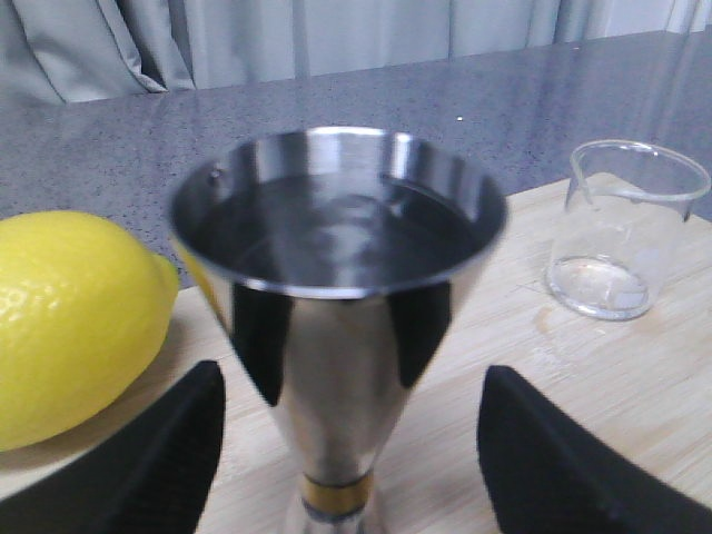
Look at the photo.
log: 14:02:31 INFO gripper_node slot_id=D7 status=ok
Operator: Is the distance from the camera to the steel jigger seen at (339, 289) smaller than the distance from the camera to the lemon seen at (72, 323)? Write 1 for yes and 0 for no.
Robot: 1
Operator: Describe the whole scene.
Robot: A shiny metal jigger stands on a light wooden board between two dark gripper fingers. A yellow lemon is to its left and a small clear glass beaker is to its right. Behind the board are a dark speckled surface and a pale curtain.
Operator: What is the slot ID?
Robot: The slot ID is D7.
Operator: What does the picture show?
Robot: It shows a metal jigger between two dark gripper fingers, with a lemon and a small glass beaker nearby on a wooden board.
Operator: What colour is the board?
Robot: The board is a light wood colour.
